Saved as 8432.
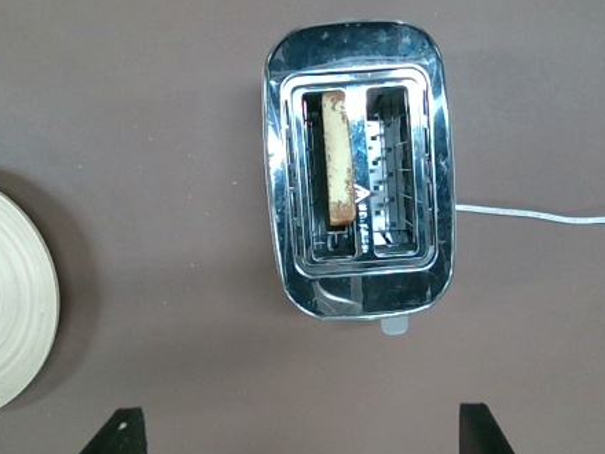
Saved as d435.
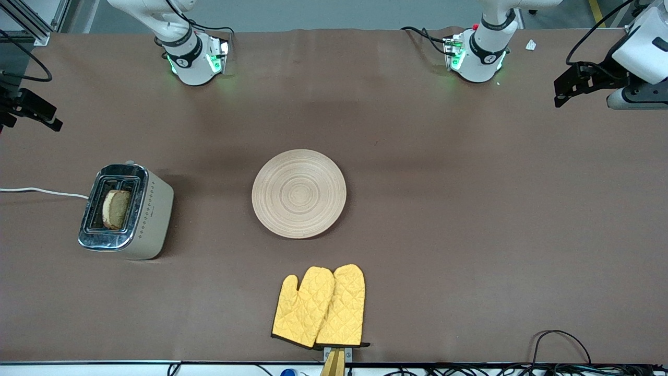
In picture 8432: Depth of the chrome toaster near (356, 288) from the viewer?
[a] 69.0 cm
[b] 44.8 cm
b
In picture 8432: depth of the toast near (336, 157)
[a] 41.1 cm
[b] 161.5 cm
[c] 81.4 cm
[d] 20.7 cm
a
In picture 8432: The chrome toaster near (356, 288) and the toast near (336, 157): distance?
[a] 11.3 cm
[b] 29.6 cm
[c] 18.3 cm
a
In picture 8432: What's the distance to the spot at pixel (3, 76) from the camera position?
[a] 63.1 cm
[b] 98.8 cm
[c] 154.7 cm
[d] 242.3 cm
a
